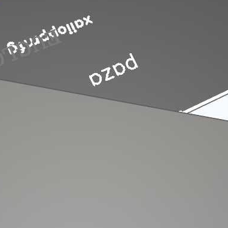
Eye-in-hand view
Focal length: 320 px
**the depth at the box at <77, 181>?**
The depth is 0.149 m.

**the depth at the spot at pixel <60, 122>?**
The depth is 0.155 m.

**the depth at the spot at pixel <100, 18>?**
The depth is 0.212 m.

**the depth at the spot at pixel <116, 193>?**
The depth is 0.149 m.

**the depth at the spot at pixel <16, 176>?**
The depth is 0.148 m.

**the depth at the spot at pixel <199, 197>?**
The depth is 0.151 m.

